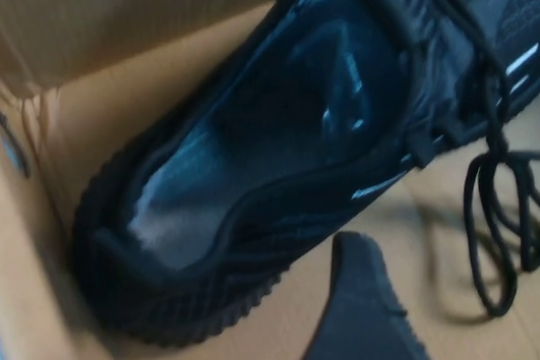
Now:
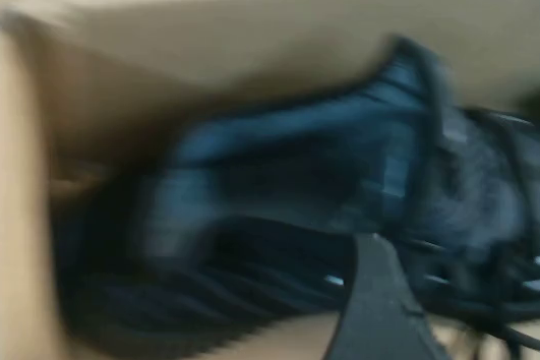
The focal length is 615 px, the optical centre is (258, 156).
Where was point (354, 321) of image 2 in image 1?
on the gripper
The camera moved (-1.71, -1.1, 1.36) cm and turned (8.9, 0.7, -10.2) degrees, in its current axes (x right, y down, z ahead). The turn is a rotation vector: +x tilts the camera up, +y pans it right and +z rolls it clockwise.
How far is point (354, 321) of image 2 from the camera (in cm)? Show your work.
Same point in image 1: it moves with the camera, so can't triangulate
Depth by eye ≈ 7.7 cm
